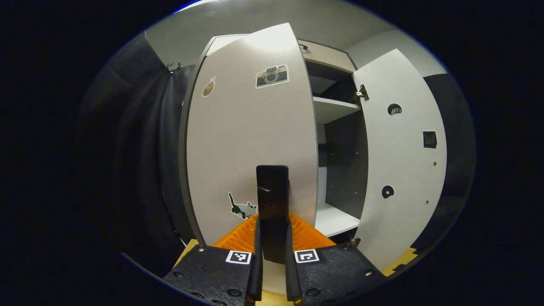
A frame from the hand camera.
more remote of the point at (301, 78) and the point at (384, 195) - The point at (384, 195).
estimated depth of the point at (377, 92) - 10.2 inches.
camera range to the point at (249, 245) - 3.3 inches.
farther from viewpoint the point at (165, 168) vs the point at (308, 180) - The point at (165, 168).
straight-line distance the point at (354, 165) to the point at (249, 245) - 18.5 inches.
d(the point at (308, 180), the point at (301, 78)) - 6.7 inches.
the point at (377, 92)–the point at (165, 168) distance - 39.9 inches.
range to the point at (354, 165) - 16.9 inches.
